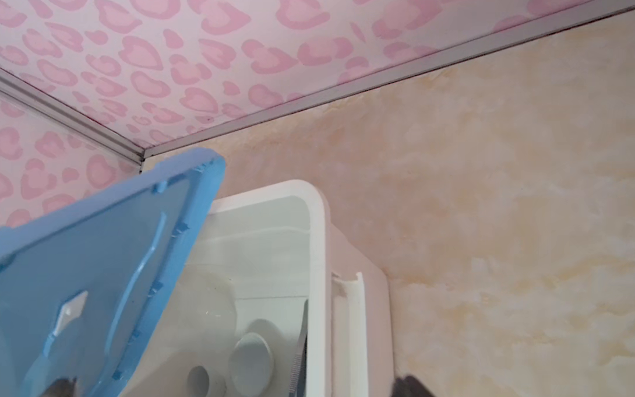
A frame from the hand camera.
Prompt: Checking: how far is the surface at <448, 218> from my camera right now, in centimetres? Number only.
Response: 42.5

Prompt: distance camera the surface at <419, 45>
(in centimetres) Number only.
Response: 51.3

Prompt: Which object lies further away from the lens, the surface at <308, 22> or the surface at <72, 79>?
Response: surface at <72, 79>

